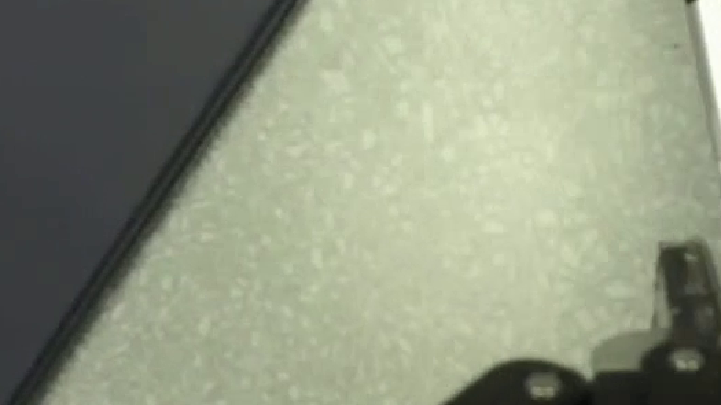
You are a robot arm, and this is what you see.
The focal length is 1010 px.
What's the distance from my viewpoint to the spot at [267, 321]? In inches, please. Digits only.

10.0

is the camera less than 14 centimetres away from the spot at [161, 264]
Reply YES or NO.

NO.

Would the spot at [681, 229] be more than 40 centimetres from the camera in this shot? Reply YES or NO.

NO.

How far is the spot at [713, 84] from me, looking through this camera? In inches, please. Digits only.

7.8

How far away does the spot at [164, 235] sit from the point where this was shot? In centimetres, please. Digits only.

26.7

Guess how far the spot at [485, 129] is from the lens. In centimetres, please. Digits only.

22.9

